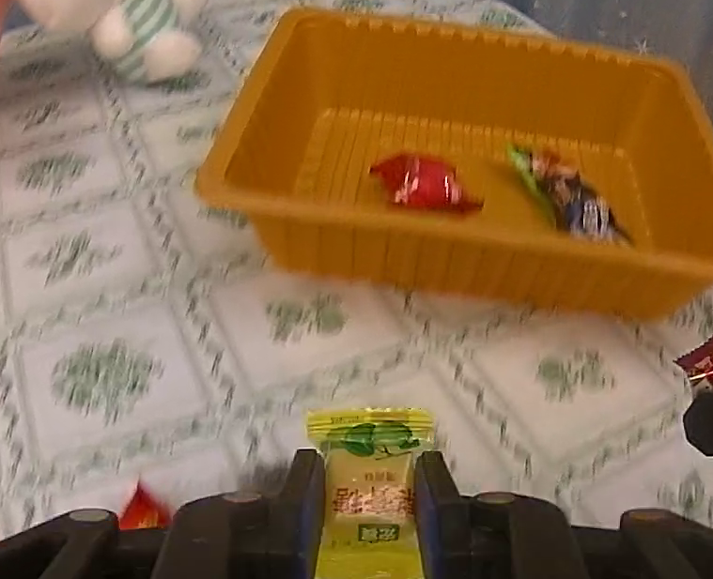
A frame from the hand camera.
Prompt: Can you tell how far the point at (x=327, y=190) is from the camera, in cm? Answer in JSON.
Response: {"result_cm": 40.3}

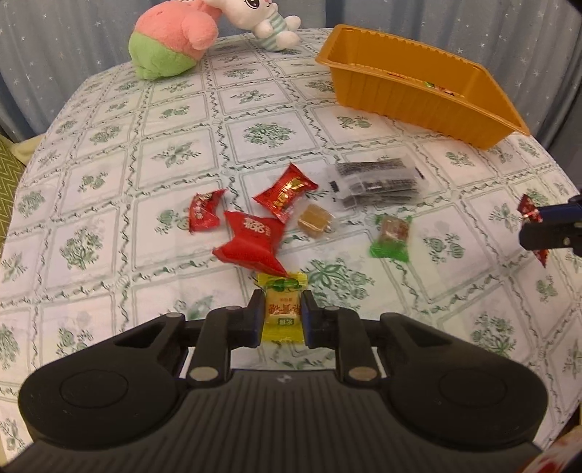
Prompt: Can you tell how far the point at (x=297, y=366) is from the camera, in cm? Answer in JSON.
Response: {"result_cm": 14.8}

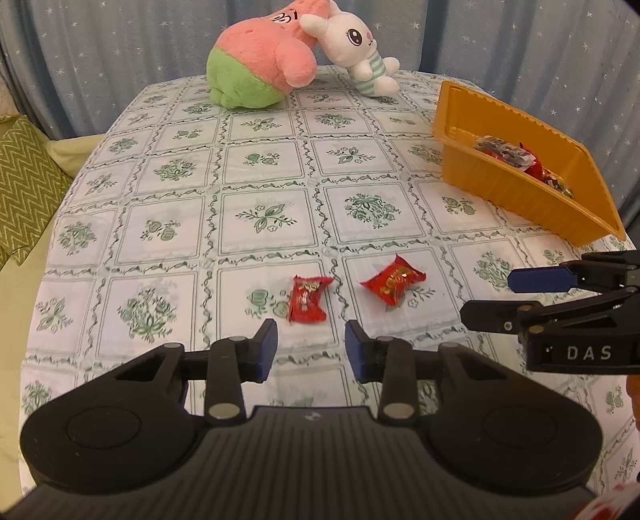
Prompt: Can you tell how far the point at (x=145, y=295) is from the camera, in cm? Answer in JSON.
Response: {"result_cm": 21.0}

